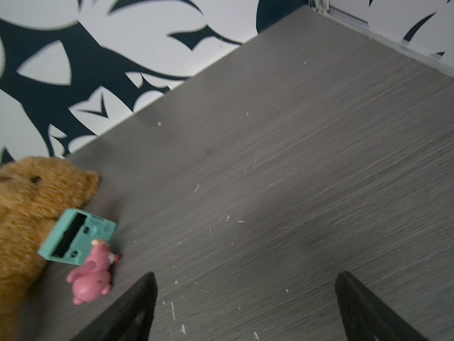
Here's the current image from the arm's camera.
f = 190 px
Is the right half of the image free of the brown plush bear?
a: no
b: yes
b
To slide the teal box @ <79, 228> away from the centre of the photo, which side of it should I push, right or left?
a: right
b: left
a
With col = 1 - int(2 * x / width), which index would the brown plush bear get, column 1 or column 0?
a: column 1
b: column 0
a
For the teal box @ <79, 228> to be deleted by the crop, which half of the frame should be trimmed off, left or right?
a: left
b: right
a
